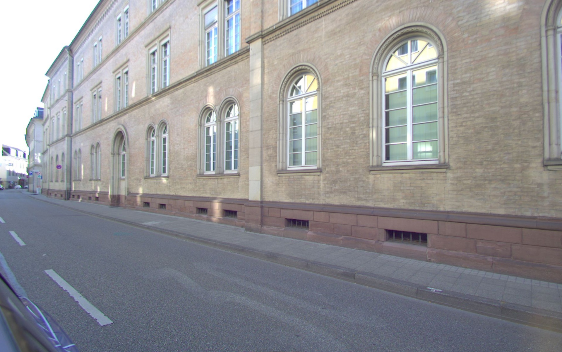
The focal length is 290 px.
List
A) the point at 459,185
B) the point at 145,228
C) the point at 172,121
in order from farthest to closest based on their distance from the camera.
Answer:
the point at 172,121, the point at 145,228, the point at 459,185

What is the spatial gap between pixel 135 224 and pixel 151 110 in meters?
6.68

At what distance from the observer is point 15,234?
8.57m

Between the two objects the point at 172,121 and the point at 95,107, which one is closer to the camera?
the point at 172,121

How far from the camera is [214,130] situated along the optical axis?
39.1ft

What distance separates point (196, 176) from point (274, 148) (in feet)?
15.6

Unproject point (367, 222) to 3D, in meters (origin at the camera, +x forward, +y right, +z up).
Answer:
(6.39, 1.99, -1.01)

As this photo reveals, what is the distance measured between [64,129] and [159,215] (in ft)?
75.4

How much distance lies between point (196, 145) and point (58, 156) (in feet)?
86.6

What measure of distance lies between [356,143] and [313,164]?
1.92 meters

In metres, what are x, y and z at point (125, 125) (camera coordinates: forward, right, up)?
(17.90, -9.25, 2.97)

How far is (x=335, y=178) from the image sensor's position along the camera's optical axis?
7.10m

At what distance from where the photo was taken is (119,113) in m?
18.3

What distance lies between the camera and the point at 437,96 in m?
6.26

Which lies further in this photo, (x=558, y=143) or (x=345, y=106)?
(x=345, y=106)

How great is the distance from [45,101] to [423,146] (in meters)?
51.5

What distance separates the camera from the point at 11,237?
26.5ft

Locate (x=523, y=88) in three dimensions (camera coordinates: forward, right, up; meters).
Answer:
(4.70, 3.97, 1.35)

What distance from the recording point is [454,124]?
5.38 m

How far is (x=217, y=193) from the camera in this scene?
1103cm

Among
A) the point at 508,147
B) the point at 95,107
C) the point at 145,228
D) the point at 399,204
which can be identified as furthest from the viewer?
the point at 95,107

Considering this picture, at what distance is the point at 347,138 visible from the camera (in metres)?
6.91

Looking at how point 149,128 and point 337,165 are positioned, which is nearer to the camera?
point 337,165
